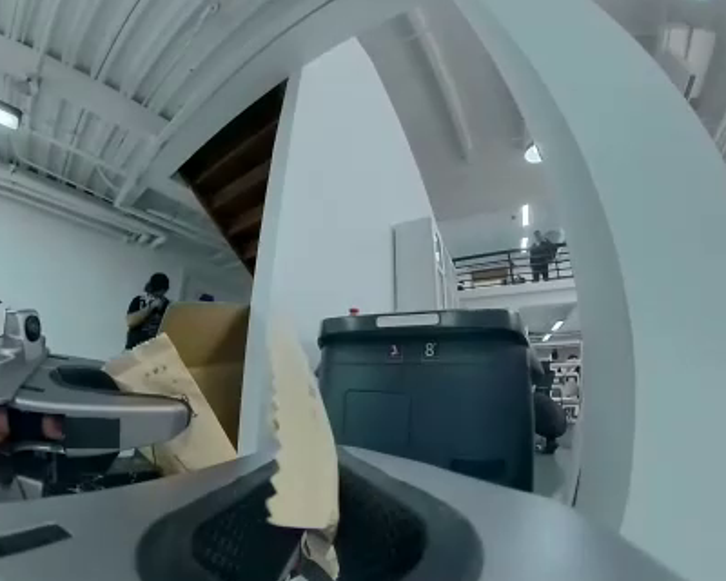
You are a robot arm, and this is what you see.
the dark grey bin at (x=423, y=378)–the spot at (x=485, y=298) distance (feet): 16.8
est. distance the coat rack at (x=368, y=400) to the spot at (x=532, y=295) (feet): not in view
